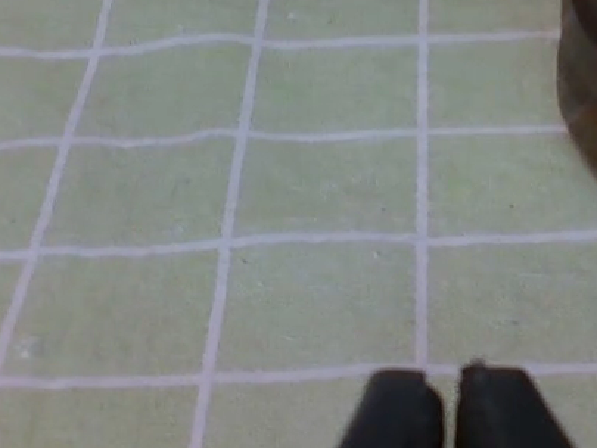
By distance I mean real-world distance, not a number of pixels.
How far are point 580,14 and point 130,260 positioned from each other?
122 mm

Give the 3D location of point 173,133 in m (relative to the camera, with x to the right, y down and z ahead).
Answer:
(-0.033, -0.024, 0.358)

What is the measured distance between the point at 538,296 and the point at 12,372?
0.390 feet

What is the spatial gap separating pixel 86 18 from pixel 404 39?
95mm

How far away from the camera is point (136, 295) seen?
31.8cm

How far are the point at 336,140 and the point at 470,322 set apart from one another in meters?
0.071

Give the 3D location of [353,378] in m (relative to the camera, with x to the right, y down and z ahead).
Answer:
(0.012, 0.034, 0.294)

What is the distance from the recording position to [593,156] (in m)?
0.322

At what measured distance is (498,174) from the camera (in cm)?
33.5

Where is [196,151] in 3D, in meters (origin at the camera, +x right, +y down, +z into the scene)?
(-0.027, -0.019, 0.352)

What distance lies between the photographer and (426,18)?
383mm

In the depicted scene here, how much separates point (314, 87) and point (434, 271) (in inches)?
3.00

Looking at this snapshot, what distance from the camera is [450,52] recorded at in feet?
1.217

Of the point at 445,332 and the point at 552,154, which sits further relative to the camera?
the point at 552,154

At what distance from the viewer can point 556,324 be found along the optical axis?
0.298 m

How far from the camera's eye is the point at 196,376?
29.9 cm

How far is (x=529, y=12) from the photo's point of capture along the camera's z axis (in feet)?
1.248

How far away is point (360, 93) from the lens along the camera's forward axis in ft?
1.188

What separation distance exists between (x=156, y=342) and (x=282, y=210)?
0.159 ft
